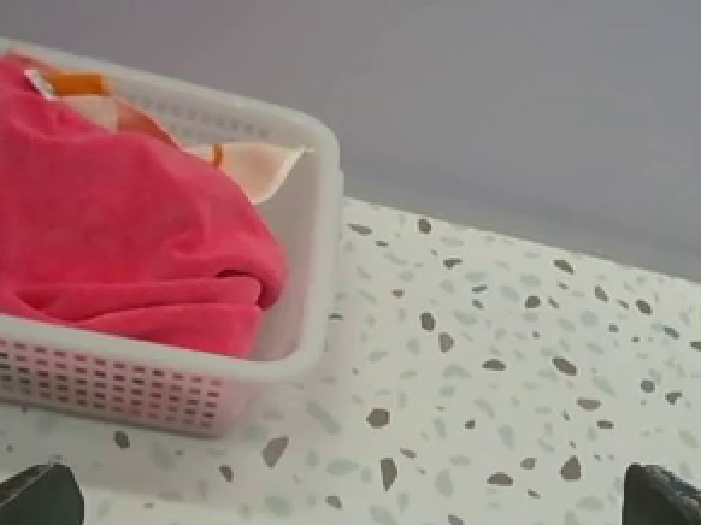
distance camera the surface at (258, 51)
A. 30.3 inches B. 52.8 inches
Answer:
A
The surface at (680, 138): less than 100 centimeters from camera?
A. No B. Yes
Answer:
B
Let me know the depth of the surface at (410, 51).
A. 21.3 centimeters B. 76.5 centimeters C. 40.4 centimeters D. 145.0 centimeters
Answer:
B
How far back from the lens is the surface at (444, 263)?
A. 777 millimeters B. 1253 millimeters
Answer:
A
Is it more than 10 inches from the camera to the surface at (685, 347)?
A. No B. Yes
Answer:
B
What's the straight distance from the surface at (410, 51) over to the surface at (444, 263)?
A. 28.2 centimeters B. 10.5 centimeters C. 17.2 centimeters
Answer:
C
